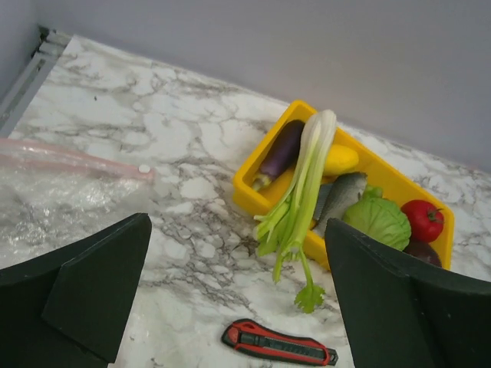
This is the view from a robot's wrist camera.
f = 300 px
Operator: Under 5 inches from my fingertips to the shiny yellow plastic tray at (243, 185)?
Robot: No
